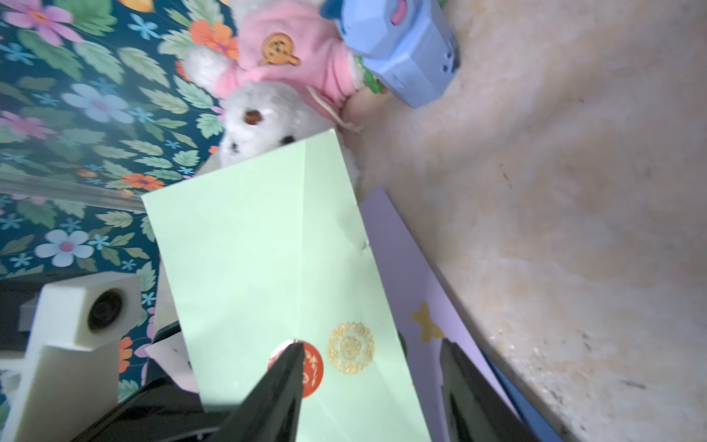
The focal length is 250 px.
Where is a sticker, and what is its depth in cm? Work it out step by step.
Position in the image: (352, 346)
Edges: (327, 348), (374, 348)
Size in pixels = 374 − 327 = 47 px
Real size ≈ 2.4 cm
Depth = focal length × real size ÷ size in pixels = 250 × 2.4 ÷ 47 = 12.8 cm
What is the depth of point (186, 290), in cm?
12.7
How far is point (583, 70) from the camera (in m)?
0.15
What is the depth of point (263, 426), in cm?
6.4
